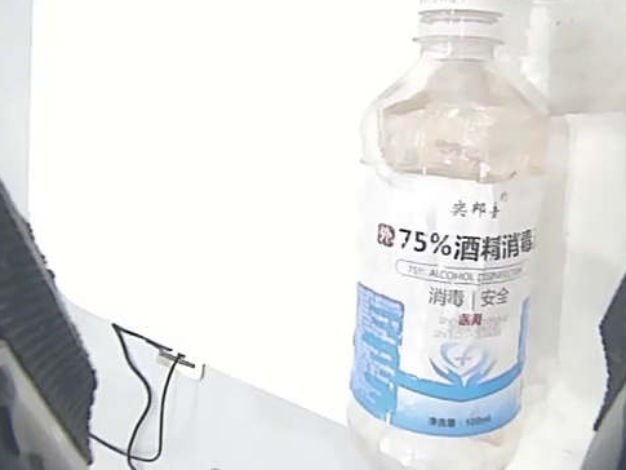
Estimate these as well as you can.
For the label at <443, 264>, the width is 5.8 centimetres.
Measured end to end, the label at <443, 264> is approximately 8.9 centimetres.
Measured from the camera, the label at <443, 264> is 20.2 centimetres away.
